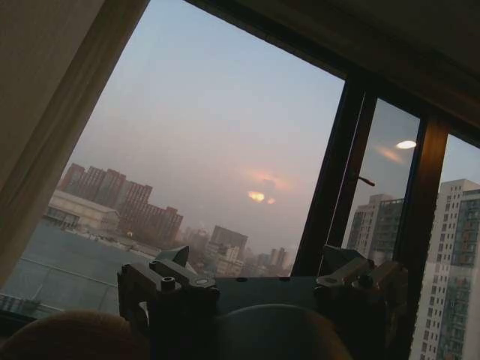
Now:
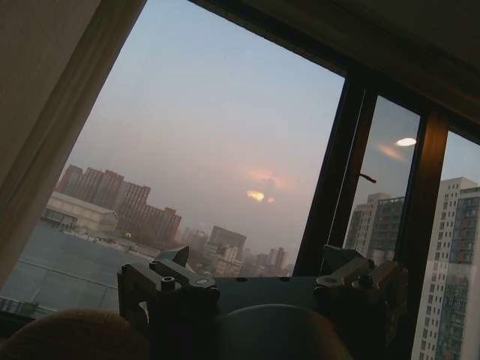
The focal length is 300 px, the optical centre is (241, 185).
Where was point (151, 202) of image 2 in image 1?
[153, 201]
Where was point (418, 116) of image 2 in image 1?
[418, 119]
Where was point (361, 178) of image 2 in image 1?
[359, 180]
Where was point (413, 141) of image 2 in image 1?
[413, 144]
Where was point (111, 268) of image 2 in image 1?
[111, 268]
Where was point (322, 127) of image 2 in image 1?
[322, 128]
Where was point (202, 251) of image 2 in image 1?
[204, 251]
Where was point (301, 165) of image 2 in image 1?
[300, 166]
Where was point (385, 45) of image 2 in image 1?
[386, 47]
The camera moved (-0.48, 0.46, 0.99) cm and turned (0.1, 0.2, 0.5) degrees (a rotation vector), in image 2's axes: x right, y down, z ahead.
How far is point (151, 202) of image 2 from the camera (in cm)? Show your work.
Match in image 1: (153, 201)
Lens distortion: small
Without the rotation = (153, 201) rotated by (-0.1, -0.2, -0.5) degrees = (152, 202)
Shift in x = 152 − 151 = 1 px, too small to triangulate
Depth ≈ 106.4 cm
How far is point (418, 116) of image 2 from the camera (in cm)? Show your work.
Match in image 1: (418, 119)
Lens distortion: small
Without the rotation = (418, 119) rotated by (-0.1, -0.2, -0.5) degrees = (416, 118)
Shift in x = 416 − 418 = -2 px, too small to triangulate
Depth ≈ 143.0 cm
